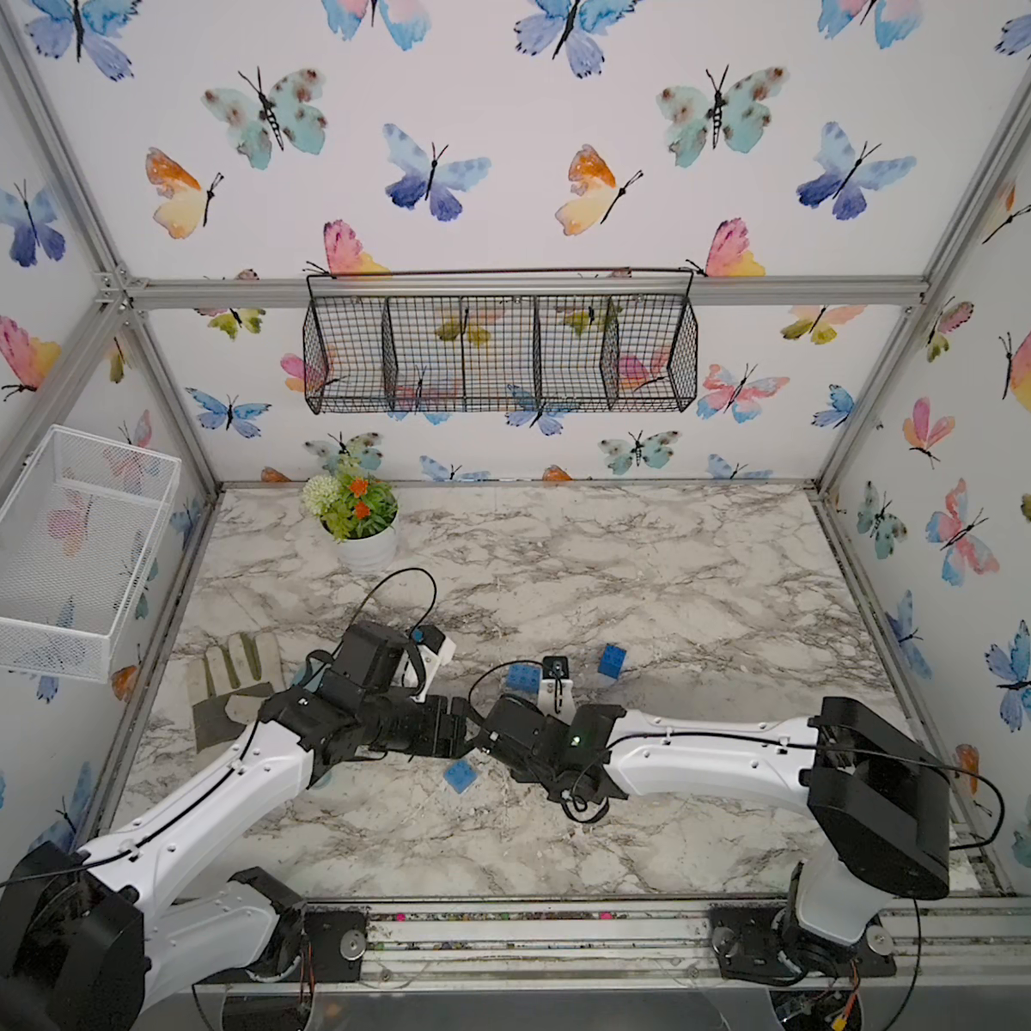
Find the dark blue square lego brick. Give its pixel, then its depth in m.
(614, 659), 0.956 m
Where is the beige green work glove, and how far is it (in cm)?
(239, 677), 96.8 cm
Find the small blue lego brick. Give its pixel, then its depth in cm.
(461, 773), 87.1 cm
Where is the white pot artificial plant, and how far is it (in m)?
(361, 517), 0.990 m
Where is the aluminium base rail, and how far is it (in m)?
(991, 944), 0.763 m
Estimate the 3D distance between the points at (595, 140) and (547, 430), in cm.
47.2
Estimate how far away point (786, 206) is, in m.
0.883
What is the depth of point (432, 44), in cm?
74.5
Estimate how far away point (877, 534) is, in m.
1.120
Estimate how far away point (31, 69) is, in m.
0.748
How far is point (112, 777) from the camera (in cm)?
93.0
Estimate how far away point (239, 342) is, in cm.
102.8
